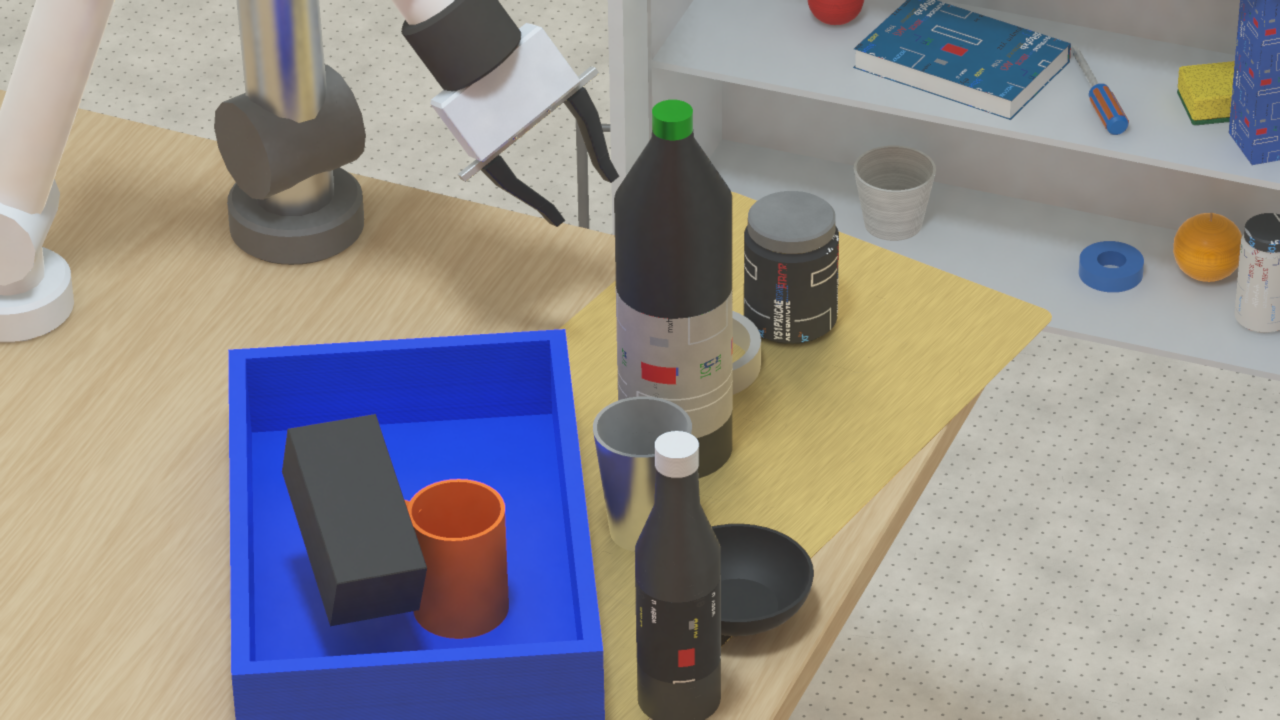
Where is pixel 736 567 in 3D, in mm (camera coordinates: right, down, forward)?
(72, 154, 3096)

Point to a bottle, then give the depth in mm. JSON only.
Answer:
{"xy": [678, 592], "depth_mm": 2896}

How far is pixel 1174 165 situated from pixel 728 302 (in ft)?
4.232

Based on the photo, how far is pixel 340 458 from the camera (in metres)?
3.002

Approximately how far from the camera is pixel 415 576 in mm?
2962

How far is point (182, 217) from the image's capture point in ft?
11.431

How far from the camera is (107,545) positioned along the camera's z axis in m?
3.141

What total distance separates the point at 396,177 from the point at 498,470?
1.579 metres

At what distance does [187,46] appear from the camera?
16.303 ft

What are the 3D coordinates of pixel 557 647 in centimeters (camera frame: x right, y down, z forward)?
(-5.8, 20.2, 292.6)

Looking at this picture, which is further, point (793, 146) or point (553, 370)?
point (793, 146)

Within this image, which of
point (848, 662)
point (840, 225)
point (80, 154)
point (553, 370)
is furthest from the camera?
point (840, 225)

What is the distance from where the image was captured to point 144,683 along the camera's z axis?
301.5cm

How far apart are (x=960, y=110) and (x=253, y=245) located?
3.865ft

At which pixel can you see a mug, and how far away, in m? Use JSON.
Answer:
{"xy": [461, 558], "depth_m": 2.999}

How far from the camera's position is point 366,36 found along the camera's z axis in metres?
4.982

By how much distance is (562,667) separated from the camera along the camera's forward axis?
9.607 ft

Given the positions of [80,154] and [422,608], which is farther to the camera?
[80,154]

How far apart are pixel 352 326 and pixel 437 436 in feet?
0.549
